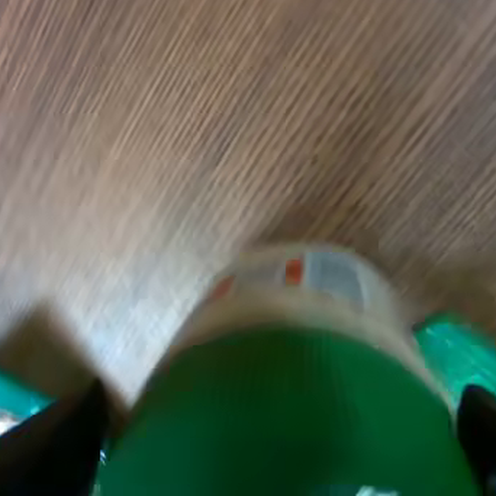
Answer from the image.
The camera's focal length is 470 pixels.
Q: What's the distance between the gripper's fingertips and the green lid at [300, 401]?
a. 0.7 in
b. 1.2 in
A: b
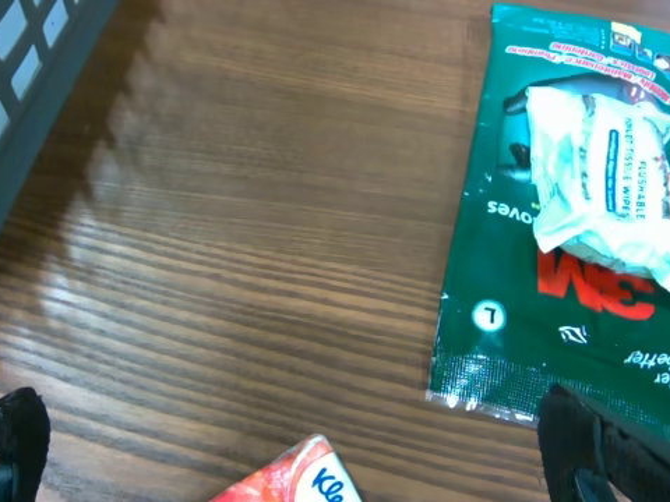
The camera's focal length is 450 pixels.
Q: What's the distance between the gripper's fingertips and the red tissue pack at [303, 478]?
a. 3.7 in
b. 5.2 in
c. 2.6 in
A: a
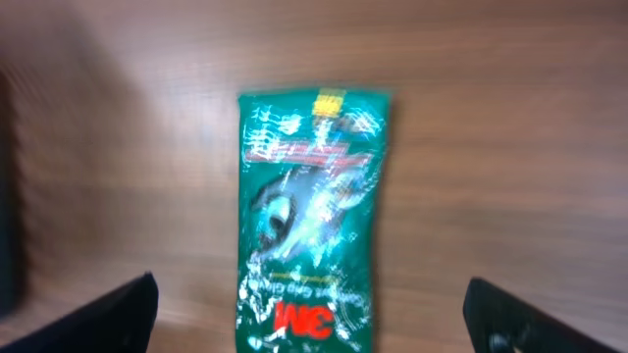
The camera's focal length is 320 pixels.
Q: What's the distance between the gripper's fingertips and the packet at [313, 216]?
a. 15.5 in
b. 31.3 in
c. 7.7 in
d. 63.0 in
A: c
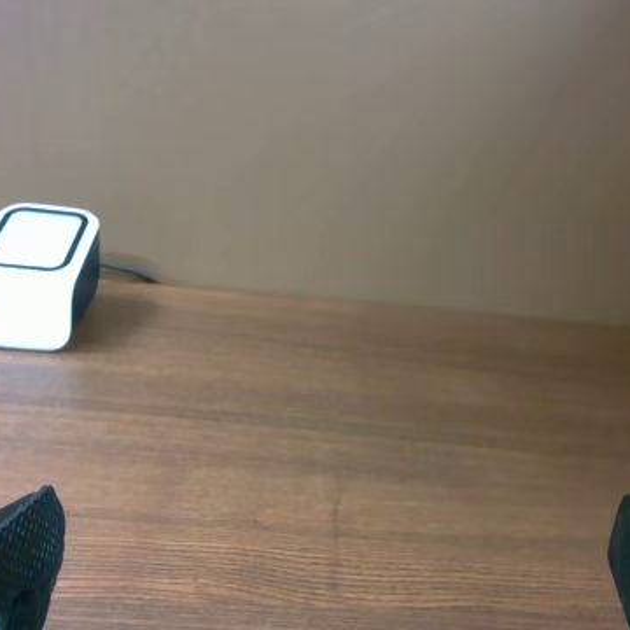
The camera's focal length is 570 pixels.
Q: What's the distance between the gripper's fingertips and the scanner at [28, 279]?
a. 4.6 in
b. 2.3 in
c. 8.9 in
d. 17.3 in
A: d
